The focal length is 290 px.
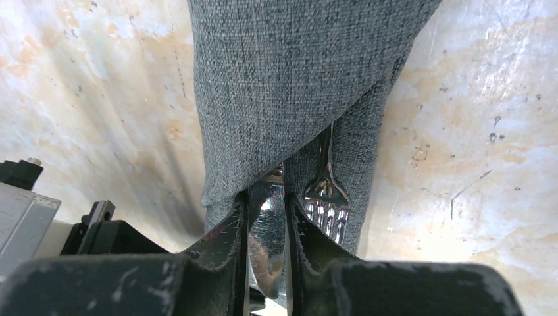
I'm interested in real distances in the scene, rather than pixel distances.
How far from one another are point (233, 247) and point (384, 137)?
0.08 metres

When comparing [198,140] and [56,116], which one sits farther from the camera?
[56,116]

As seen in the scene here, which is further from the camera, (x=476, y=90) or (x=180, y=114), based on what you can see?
(x=180, y=114)

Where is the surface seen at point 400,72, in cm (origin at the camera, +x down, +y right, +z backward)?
(-3.3, 4.5, -10.5)

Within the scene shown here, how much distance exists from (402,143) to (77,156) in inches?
9.69

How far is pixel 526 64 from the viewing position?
0.09 metres

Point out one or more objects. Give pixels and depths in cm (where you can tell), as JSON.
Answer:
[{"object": "counter", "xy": [460, 131], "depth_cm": 11.0}, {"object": "fork", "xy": [326, 197], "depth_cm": 12.7}, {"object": "knife", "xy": [266, 230]}]

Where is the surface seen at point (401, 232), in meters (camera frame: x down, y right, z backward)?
(0.038, 0.065, -0.151)

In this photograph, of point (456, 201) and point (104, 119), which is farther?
point (104, 119)

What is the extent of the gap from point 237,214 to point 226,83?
49 mm

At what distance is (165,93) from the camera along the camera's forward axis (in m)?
0.16

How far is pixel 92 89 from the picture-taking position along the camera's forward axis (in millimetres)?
178

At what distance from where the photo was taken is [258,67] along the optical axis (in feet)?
0.30

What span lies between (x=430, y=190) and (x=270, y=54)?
95mm

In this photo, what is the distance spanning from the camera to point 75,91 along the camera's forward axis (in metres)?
0.18

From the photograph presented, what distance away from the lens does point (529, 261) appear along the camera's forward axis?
13.2cm

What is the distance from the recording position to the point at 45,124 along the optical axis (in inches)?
8.81

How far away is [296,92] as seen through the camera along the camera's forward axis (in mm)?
96
